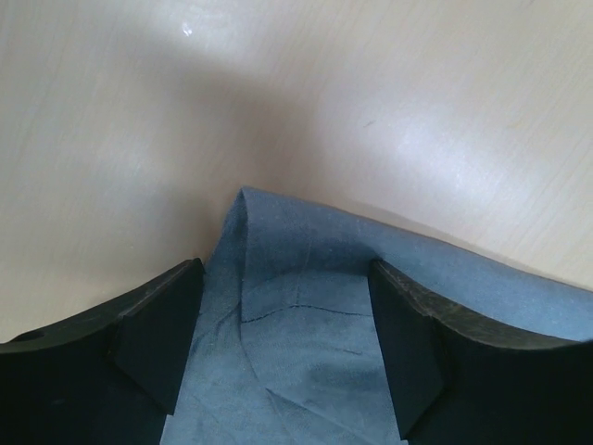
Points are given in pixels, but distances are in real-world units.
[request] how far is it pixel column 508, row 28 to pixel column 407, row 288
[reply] 0.101 m
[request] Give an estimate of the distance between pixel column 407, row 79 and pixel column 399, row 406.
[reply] 0.117 m
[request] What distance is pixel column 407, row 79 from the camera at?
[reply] 0.132 m
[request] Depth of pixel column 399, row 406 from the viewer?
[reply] 0.124 m
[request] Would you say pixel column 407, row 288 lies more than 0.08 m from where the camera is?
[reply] yes
